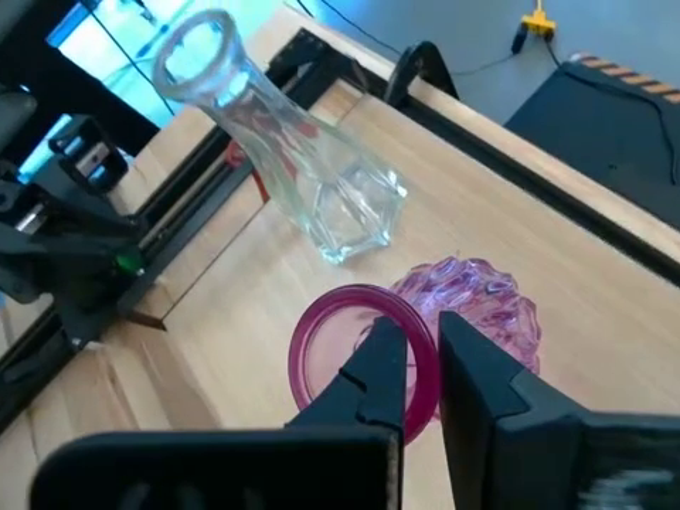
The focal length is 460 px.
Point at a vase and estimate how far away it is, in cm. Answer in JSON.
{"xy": [335, 189], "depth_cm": 22.9}
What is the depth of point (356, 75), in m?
0.501
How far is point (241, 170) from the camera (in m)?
0.531
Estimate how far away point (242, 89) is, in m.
0.168
